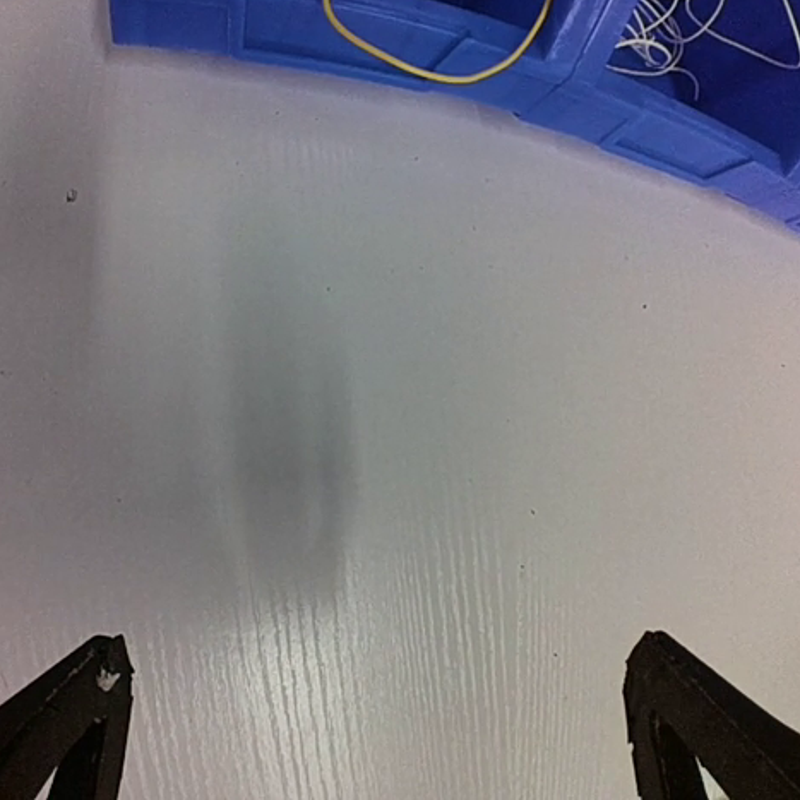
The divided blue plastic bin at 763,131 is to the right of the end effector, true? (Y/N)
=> Y
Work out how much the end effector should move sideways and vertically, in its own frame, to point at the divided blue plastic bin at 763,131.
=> right by 19.4 cm / up by 10.2 cm
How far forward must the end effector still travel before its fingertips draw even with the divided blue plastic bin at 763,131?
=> about 20.3 cm
